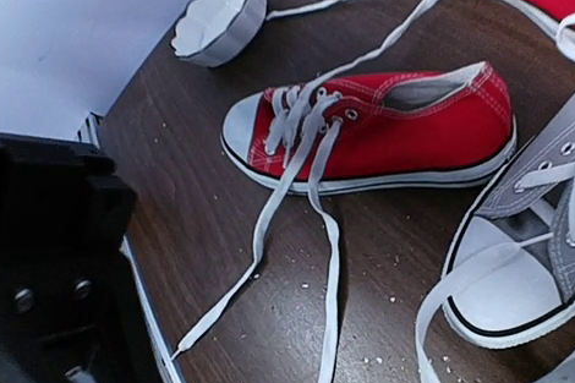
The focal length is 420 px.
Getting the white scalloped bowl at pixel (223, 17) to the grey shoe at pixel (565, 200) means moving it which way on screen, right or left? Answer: right
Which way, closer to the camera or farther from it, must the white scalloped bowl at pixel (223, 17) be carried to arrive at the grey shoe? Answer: closer
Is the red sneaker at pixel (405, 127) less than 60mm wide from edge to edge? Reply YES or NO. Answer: NO.
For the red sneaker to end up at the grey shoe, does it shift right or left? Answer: right
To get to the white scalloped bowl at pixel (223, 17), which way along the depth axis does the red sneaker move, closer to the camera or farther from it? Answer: farther
